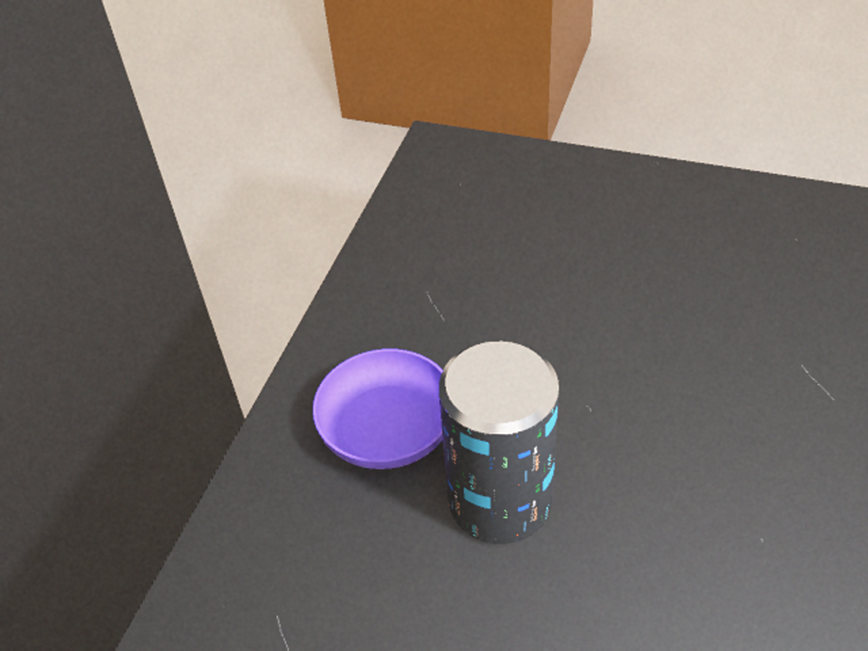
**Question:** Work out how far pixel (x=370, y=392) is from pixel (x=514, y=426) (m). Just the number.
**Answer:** 0.189

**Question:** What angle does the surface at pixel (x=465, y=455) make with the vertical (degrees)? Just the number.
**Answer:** 0

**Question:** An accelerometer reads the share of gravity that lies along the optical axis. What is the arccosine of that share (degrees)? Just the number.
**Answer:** 43

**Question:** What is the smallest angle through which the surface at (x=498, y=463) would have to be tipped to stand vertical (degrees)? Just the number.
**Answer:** 0

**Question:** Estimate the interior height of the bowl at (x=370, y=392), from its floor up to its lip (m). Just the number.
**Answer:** 0.021

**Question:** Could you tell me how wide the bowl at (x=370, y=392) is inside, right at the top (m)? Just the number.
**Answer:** 0.091

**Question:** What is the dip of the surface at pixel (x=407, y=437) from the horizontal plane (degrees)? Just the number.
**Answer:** 0

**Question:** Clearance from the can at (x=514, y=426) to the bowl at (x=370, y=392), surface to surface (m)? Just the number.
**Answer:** 0.016

